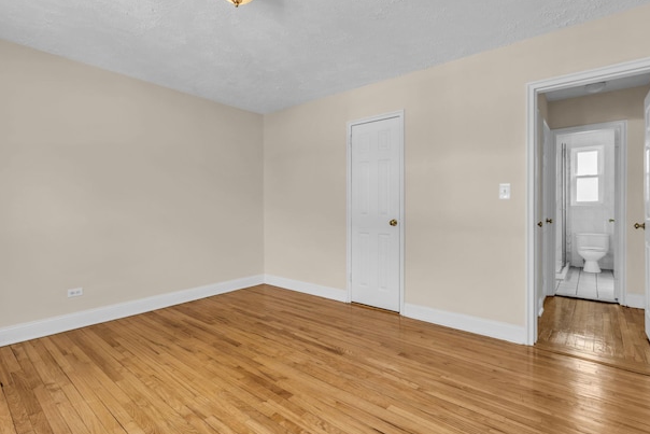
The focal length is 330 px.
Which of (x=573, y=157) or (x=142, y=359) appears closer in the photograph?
(x=142, y=359)

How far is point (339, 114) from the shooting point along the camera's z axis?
13.9 ft

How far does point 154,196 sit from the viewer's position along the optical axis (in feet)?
12.9

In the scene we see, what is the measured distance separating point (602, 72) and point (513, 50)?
0.70 meters

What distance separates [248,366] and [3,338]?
2242 millimetres

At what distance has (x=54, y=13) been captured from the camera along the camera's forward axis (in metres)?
2.48

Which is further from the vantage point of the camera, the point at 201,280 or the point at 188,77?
the point at 201,280

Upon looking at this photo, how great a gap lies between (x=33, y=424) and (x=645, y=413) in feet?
11.3

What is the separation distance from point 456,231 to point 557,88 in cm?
146

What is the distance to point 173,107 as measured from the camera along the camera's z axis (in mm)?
4087

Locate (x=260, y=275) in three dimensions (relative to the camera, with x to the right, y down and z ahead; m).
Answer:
(-0.99, 0.90, 5.15)

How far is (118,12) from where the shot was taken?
244cm

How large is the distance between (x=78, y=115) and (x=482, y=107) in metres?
3.95

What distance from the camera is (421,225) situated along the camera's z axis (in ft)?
11.5

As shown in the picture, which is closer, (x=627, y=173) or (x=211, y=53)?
(x=211, y=53)

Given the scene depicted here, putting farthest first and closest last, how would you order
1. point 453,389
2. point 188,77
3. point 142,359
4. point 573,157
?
point 573,157, point 188,77, point 142,359, point 453,389

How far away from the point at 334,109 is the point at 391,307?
8.33 feet

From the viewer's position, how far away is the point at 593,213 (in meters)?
6.17

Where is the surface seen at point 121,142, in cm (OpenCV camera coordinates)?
(-223, -81, 365)

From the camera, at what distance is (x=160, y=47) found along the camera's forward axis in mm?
2987

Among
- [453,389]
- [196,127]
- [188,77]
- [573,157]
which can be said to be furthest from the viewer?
[573,157]

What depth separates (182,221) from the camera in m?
4.22

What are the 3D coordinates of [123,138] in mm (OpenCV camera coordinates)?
(-2213, -861, 3664)
